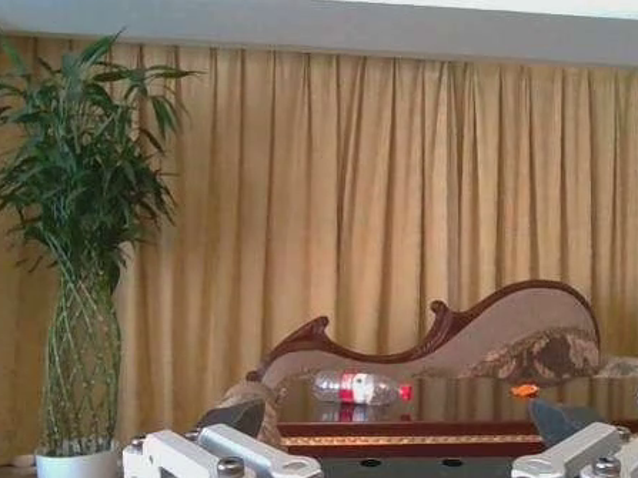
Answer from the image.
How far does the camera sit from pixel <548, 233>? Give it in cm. 323 centimeters
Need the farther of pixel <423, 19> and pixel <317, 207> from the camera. pixel <317, 207>
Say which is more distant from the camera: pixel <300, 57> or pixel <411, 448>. pixel <300, 57>
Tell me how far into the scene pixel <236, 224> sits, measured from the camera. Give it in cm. 318 centimeters
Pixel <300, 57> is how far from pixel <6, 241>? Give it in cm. 187 centimeters
